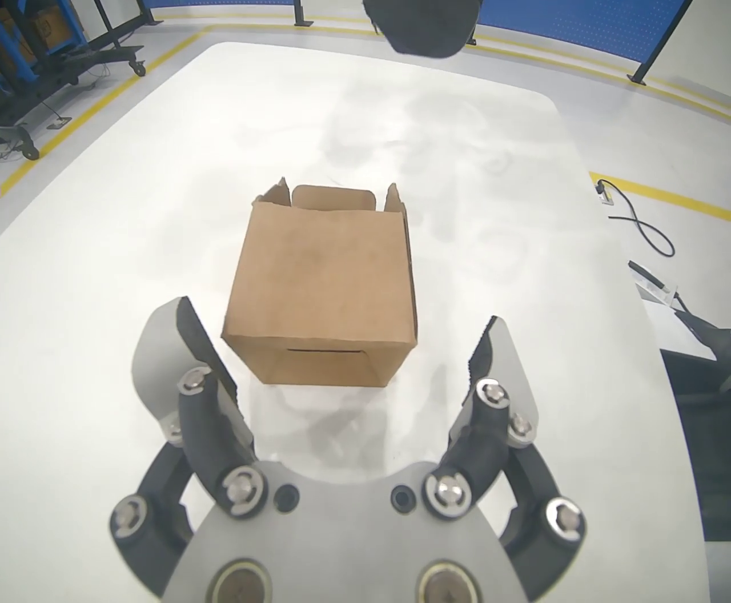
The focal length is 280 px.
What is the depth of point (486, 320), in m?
0.209
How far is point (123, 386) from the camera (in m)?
0.169
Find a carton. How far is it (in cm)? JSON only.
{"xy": [325, 280], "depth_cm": 11.7}
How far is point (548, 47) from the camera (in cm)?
211.8
